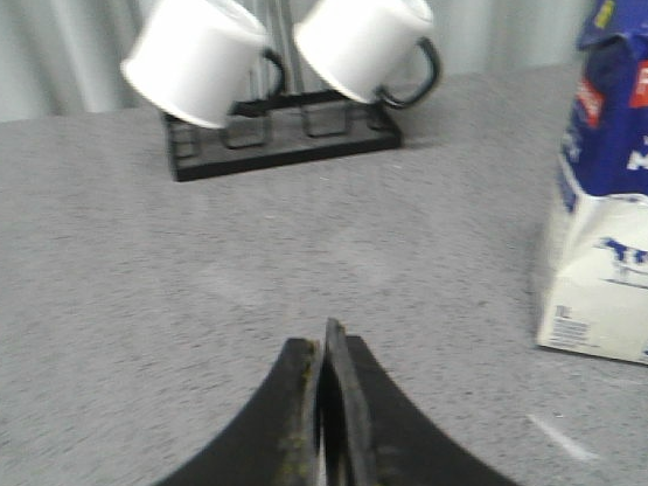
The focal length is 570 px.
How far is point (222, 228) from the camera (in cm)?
47.1
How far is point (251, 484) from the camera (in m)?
0.063
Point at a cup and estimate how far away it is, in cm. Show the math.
Location: (357, 34)
Opposite edges: (298, 48), (434, 48)
Apparent size = 434 - 298 = 136 px
Physical size ~ 11.5 cm
Depth = focal length * physical size / apparent size = 570 * 11.5 / 136 = 48.2 cm
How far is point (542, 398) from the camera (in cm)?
33.0
